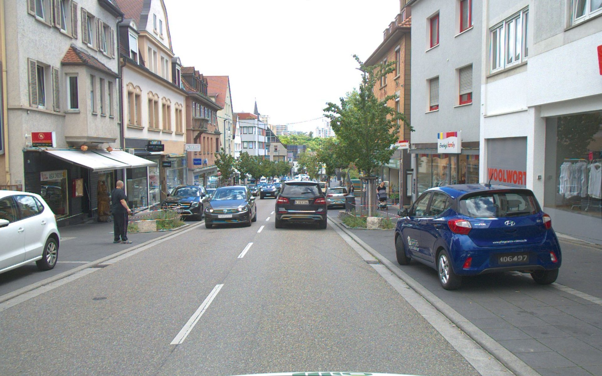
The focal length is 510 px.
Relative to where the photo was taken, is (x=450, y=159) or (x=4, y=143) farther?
(x=450, y=159)

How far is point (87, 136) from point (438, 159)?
1688 centimetres

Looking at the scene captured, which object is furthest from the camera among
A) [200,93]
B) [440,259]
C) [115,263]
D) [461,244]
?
[200,93]

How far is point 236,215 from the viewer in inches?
763

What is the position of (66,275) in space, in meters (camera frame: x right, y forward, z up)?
(-4.29, 9.07, -1.55)

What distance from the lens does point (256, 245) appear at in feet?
42.7

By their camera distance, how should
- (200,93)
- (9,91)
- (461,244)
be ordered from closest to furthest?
1. (461,244)
2. (9,91)
3. (200,93)

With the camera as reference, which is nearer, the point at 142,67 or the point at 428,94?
the point at 428,94

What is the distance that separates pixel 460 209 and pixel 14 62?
50.7ft

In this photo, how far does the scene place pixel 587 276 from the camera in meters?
7.89

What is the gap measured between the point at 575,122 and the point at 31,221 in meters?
13.2

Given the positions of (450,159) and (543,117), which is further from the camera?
(450,159)

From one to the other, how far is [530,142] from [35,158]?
1580 cm

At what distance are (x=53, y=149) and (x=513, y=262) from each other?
651 inches

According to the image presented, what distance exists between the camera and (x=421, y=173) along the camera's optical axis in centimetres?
2648

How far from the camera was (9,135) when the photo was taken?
16.6 m

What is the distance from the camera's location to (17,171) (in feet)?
54.7

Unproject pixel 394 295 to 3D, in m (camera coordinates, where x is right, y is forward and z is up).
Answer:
(1.23, 7.07, -1.47)

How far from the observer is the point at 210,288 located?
757cm

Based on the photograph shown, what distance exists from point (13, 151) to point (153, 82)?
1701 centimetres

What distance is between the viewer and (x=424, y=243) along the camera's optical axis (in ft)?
28.0

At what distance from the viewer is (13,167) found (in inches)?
657

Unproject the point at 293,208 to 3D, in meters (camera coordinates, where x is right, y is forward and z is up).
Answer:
(-0.44, 17.62, -0.78)
